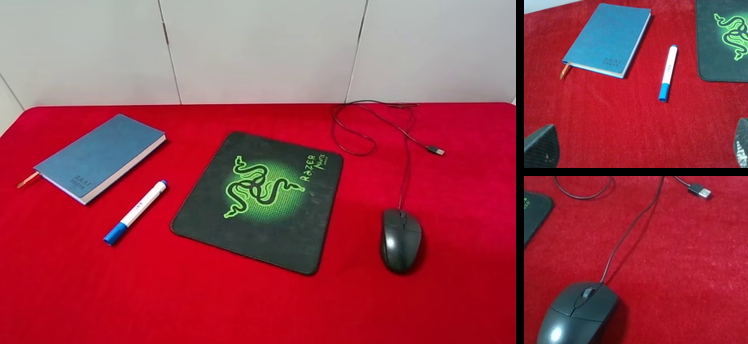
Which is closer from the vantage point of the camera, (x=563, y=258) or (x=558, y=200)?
(x=563, y=258)

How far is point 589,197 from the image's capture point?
480mm

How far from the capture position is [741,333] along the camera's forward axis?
1.157 ft

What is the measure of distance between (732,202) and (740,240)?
0.069 metres

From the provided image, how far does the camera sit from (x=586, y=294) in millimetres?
355

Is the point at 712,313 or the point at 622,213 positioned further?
the point at 622,213

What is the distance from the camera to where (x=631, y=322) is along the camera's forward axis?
14.48 inches

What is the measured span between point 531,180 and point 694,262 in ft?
0.906

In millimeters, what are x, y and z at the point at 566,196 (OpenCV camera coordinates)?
(-100, -92, 484)

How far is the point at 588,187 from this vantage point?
49.2cm

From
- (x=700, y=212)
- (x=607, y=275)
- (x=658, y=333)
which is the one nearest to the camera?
(x=658, y=333)

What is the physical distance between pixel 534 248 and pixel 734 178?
1.005ft

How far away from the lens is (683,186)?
1.597 feet

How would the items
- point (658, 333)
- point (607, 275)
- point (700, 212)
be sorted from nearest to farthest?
point (658, 333) → point (607, 275) → point (700, 212)

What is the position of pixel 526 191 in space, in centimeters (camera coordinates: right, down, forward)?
(-15.6, -9.9, 48.5)

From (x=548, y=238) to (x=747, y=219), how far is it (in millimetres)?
270

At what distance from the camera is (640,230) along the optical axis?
44.3cm

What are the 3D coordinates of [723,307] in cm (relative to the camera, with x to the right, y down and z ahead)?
(10.0, 5.4, 37.1)

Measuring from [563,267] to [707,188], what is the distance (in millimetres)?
236

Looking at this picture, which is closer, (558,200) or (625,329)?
(625,329)

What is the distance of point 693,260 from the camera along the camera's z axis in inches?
16.19

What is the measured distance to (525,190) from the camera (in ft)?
1.607

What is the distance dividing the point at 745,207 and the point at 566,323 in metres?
0.291
